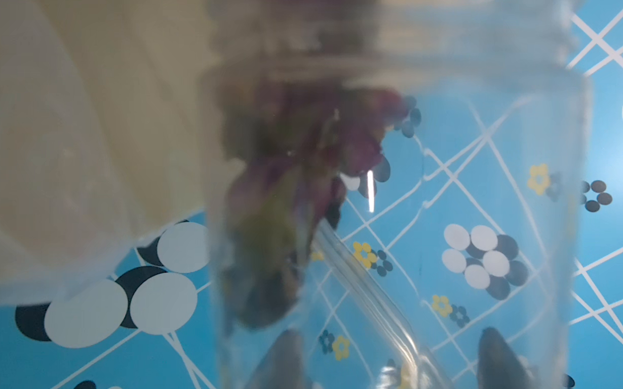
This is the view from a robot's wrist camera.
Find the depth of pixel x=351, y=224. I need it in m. 0.113m
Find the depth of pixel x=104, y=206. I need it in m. 0.094m
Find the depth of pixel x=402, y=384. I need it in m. 0.067m
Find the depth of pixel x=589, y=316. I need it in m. 0.393m
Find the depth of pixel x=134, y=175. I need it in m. 0.107m
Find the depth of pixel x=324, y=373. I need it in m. 0.074m
